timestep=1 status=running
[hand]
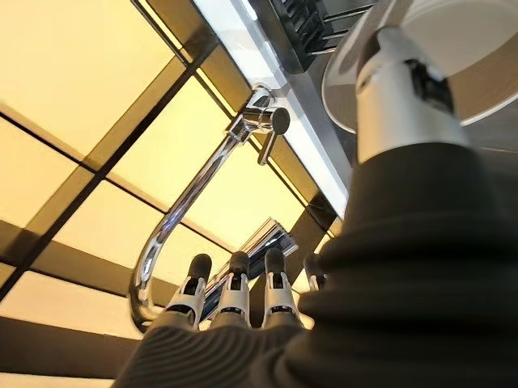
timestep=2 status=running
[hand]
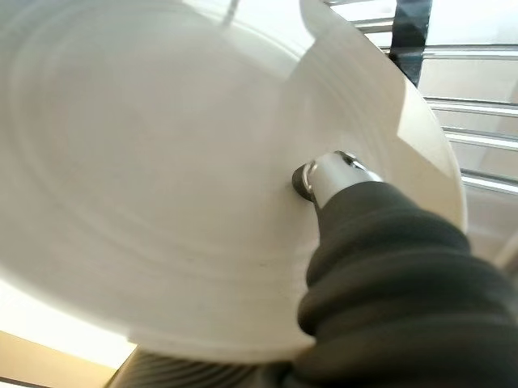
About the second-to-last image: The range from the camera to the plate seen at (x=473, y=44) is 20 centimeters.
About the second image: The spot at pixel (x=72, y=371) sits 45 centimeters from the camera.
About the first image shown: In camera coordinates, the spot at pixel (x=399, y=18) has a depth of 26 centimeters.
